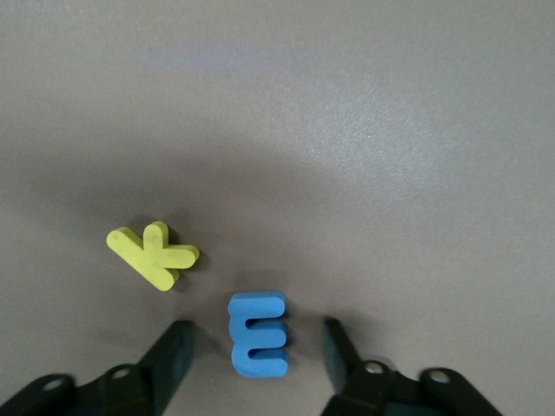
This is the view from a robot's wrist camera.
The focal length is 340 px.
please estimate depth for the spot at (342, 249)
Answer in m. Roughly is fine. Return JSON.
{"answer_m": 0.14}
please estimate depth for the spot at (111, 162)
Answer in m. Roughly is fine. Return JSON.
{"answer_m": 0.14}
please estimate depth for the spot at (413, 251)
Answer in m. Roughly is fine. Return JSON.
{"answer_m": 0.14}
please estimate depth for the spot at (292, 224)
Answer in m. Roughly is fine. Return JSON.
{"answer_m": 0.14}
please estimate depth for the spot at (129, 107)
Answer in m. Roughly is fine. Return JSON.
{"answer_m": 0.13}
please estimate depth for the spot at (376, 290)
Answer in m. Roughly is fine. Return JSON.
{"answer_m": 0.15}
